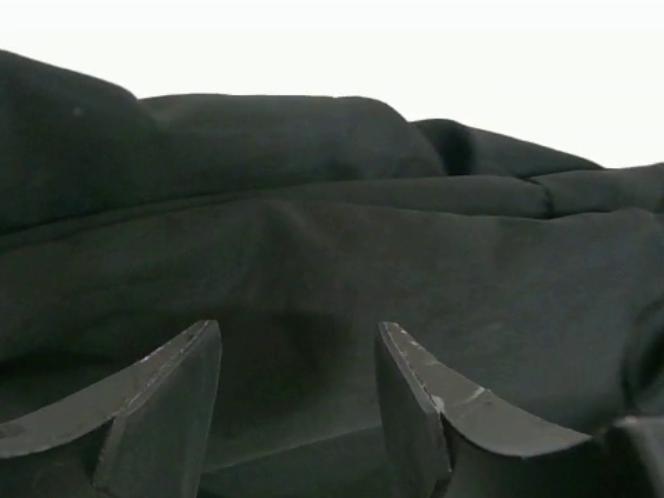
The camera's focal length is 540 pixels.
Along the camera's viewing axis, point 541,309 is 209 mm out.
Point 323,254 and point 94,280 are 68 mm apart.
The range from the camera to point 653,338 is 249 mm.
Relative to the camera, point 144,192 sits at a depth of 156 mm.
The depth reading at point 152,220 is 153 mm.
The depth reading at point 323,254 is 172 mm.
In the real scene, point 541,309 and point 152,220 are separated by 148 mm, point to point.
